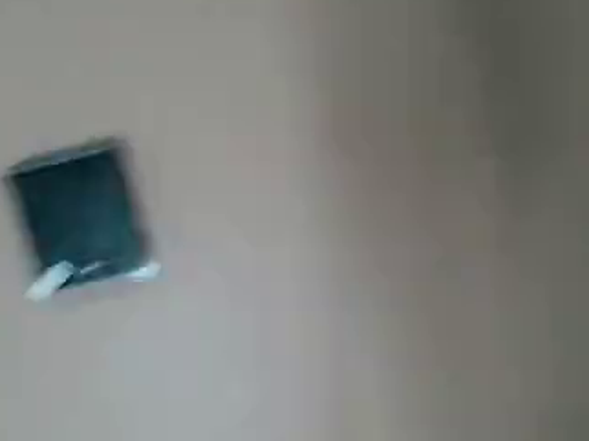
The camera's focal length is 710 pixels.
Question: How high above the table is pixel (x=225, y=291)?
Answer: 0 mm.

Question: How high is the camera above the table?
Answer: 464 mm.

